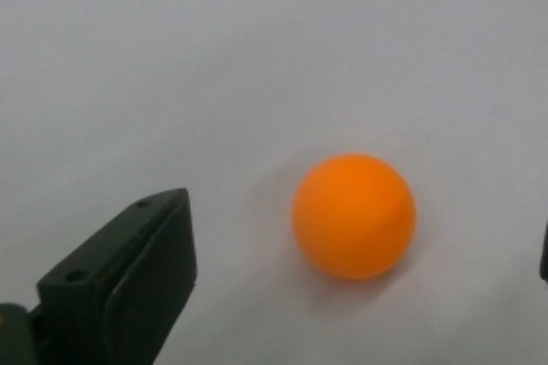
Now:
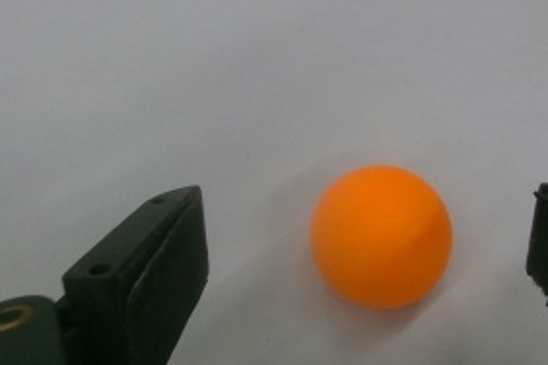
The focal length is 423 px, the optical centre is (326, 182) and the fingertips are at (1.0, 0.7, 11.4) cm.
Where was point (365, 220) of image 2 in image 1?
[340, 204]
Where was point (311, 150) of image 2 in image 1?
[292, 143]
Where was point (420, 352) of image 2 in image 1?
[392, 318]
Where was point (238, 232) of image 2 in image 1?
[224, 220]
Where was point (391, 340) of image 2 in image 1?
[365, 307]
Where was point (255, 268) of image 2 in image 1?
[241, 253]
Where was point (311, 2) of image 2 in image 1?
[296, 3]
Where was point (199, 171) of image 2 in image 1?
[187, 164]
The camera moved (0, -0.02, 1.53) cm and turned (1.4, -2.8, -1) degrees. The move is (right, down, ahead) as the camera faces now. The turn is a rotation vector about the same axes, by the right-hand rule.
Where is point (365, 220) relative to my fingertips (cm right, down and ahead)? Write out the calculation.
In image 1: (340, 204)
Lens distortion: small
Without the rotation = (340, 204) rotated by (-1.4, 2.8, 1) degrees = (360, 215)
Shift in x = 360 - 365 = -5 px, too small to triangulate
Depth by eye: about 10.6 cm
Right of the camera = (x - centre x) * depth / focal length = (365 - 326) * 10.6 / 423 = 1.0 cm
Down from the camera = (y - centre y) * depth / focal length = (220 - 182) * 10.6 / 423 = 1.0 cm
Offset = (right, down, depth) - fingertips = (1.0, 1.0, 10.6) - (1.0, 0.7, 11.4) = (0.0, 0.3, -0.8) cm
Between the fingers? yes
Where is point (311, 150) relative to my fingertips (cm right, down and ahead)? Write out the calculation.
In image 1: (292, 143)
Lens distortion: small
Without the rotation = (292, 143) rotated by (-1.4, 2.8, 1) degrees = (313, 153)
Shift in y = 153 - 150 = 3 px, too small to triangulate
Depth by eye: about 15.3 cm
Right of the camera = (x - centre x) * depth / focal length = (311 - 326) * 15.3 / 423 = -0.5 cm
Down from the camera = (y - centre y) * depth / focal length = (150 - 182) * 15.3 / 423 = -1.2 cm
Offset = (right, down, depth) - fingertips = (-0.5, -1.2, 15.3) - (1.0, 0.7, 11.4) = (-1.5, -1.9, 3.9) cm
Between the fingers? no
